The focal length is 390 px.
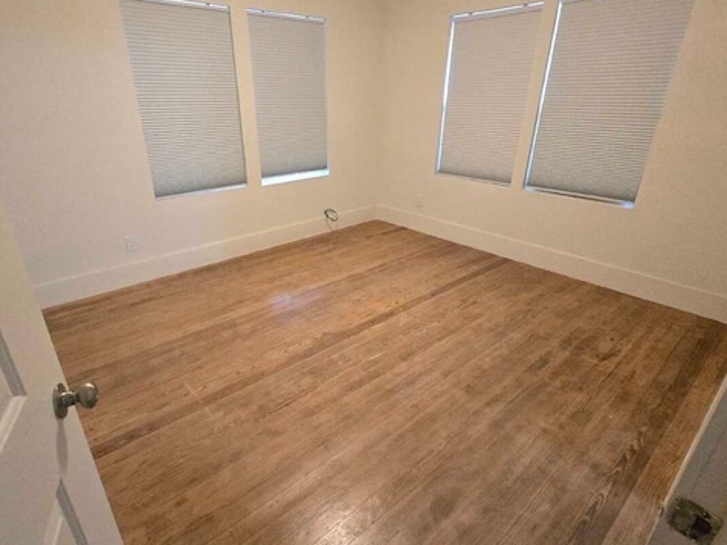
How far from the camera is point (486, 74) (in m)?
3.55

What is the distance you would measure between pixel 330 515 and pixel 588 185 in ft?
10.0

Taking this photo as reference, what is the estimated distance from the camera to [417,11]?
3.81 meters

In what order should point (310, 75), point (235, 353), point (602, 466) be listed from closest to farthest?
point (602, 466) → point (235, 353) → point (310, 75)

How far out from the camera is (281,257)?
375 centimetres

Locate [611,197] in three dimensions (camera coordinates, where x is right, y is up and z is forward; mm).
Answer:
(1869, 570, 3155)

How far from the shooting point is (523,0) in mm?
3172

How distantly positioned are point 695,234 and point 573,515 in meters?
2.26

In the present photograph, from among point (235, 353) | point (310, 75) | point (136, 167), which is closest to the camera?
point (235, 353)

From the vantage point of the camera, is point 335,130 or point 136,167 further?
point 335,130

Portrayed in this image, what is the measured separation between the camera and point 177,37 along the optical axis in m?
2.85

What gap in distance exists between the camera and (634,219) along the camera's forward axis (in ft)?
10.00

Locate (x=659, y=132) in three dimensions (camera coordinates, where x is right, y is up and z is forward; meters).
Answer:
(1.96, 0.94, 2.81)

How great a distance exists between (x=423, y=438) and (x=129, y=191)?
2.76m

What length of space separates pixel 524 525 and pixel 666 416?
3.46ft

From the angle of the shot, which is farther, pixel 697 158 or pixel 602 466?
pixel 697 158

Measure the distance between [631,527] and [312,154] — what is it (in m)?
3.66

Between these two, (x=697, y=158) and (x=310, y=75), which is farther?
(x=310, y=75)

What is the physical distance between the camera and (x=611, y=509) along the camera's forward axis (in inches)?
61.6

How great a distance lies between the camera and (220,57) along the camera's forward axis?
3.10 m

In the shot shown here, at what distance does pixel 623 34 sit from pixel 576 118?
1.86 feet

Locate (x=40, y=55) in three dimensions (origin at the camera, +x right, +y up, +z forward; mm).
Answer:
(-2084, 1392, 2331)

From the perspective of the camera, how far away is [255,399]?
6.52 ft
